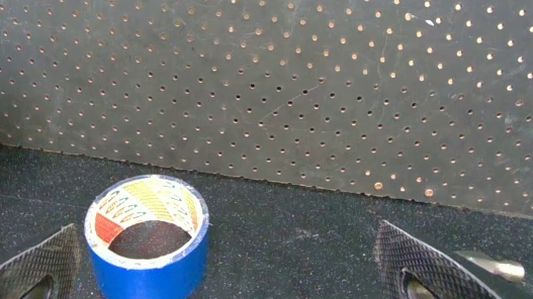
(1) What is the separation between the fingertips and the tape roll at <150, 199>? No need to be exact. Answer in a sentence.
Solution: The distance separating the tape roll at <150, 199> from the fingertips is 208 millimetres.
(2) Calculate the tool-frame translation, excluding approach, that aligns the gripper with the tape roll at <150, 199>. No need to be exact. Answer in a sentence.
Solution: Aligning the claw with the tape roll at <150, 199> in the tool frame takes 72 millimetres left and 123 millimetres down.
